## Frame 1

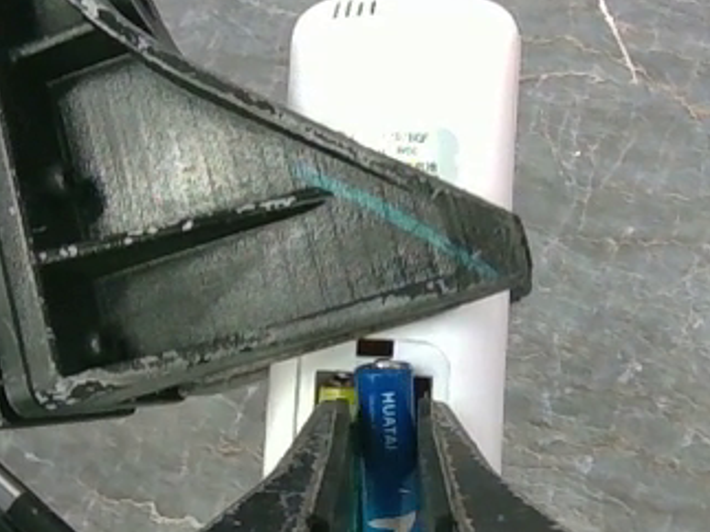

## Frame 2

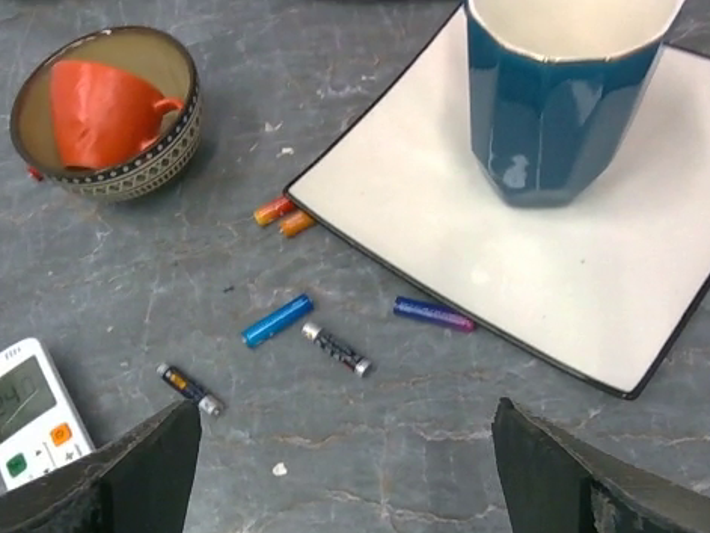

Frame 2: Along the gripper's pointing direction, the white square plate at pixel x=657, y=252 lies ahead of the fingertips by 14.3 cm.
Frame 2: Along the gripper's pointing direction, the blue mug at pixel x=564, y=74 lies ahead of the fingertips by 13.9 cm.
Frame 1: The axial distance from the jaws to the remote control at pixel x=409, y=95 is 4.9 cm.
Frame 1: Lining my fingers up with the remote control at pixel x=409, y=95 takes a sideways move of 0.6 cm right.
